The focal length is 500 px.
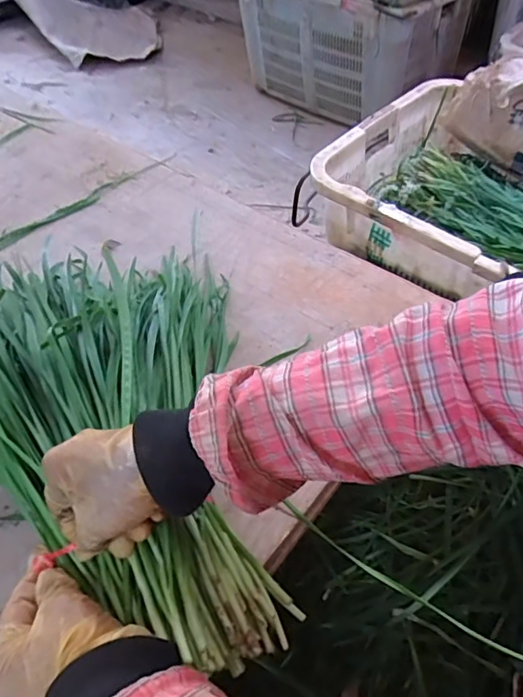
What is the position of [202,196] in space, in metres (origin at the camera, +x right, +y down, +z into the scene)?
(-0.075, -0.207, 0.738)

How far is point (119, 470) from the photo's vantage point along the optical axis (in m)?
0.306

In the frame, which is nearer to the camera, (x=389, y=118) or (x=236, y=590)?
(x=236, y=590)

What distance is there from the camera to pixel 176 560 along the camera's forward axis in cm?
34.5

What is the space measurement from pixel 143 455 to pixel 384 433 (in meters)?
0.140

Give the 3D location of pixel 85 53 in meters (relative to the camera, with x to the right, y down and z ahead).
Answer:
(-0.601, -1.032, 1.962)

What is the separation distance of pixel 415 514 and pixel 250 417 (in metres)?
0.355

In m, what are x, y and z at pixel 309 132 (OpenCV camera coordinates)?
(0.165, -0.657, 1.598)

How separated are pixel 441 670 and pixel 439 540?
13.6 cm

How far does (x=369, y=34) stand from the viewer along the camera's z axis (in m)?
1.320

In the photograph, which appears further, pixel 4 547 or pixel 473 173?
pixel 473 173

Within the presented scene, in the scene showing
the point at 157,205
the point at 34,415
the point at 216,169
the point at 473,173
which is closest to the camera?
the point at 34,415

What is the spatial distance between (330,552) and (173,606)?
0.316 m

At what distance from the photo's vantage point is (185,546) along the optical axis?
0.356 m

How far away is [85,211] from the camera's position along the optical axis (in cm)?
72.9

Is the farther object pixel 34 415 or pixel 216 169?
pixel 216 169

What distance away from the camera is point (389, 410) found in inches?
10.76

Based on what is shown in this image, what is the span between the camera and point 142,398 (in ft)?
1.445

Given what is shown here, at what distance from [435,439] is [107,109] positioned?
68.06 inches

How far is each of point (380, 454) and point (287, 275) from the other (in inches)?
14.01

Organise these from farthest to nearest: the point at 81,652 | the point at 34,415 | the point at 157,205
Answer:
the point at 157,205 > the point at 34,415 > the point at 81,652

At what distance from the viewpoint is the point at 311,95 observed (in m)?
1.582

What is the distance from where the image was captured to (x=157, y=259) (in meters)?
0.663
